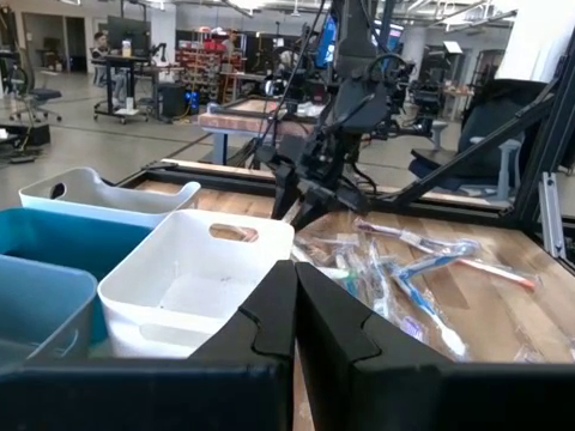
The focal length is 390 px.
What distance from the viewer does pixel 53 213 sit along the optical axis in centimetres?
42.7

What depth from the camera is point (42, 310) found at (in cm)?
31.0

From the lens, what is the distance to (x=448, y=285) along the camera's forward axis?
51.0cm

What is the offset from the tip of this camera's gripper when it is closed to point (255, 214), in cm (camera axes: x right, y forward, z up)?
(-5.8, 56.5, 2.1)

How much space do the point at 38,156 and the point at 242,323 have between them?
4.340 metres

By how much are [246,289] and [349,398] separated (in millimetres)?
396

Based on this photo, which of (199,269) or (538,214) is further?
(538,214)

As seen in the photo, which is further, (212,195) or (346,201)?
(212,195)

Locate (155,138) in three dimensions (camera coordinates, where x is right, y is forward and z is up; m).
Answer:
(-1.560, 4.464, 0.909)

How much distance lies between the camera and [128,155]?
3775 mm

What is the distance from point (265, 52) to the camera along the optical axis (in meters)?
4.515

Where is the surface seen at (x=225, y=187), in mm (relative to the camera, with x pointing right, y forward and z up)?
(-127, 786, 57)

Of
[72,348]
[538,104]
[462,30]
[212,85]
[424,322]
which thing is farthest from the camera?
[212,85]

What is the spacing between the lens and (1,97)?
4234 millimetres

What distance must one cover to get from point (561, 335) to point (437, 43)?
4.582 meters

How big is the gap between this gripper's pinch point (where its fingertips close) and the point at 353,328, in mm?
43

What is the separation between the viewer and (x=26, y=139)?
3658 mm

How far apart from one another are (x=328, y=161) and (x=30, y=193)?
0.386m

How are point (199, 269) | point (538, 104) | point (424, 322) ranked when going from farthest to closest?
1. point (538, 104)
2. point (199, 269)
3. point (424, 322)

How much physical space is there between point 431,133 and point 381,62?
1410 millimetres

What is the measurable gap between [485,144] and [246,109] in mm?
1411

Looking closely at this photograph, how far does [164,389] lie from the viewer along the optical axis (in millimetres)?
34

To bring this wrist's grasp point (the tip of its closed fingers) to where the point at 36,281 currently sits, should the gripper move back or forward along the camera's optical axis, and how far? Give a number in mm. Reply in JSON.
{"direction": "forward", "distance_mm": 193}

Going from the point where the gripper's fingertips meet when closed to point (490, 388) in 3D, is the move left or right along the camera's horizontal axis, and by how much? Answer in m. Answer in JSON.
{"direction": "right", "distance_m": 0.017}

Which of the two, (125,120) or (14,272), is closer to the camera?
(14,272)

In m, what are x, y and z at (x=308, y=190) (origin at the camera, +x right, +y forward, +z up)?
(0.027, 0.529, 0.033)

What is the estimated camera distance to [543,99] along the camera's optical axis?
2.161 ft
